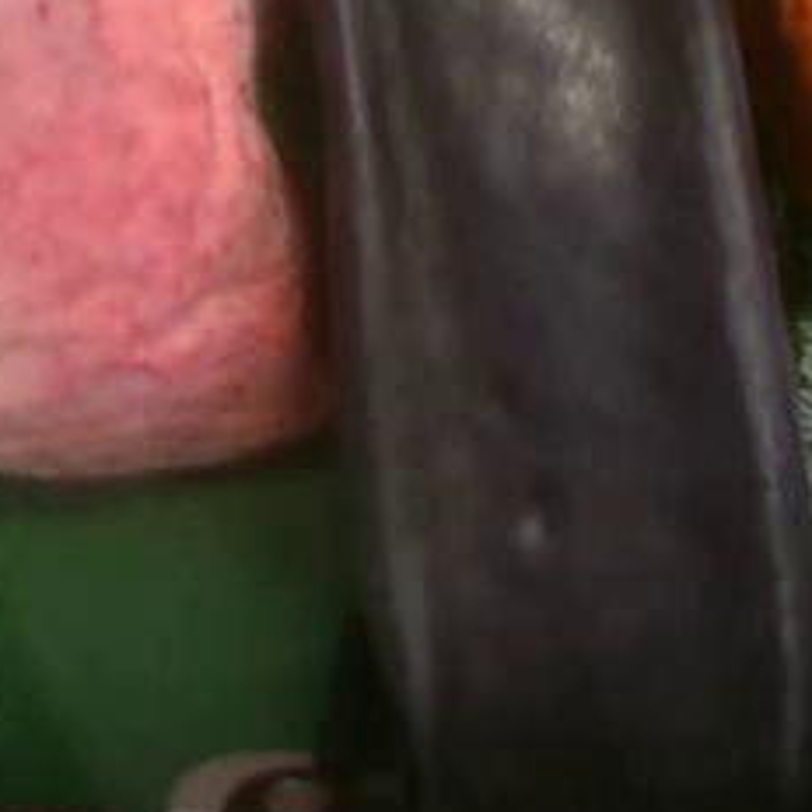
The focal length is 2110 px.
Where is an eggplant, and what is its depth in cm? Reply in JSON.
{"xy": [586, 505], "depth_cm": 16.0}
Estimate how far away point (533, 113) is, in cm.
16.1
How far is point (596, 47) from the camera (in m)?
0.161
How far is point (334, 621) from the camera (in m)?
0.229
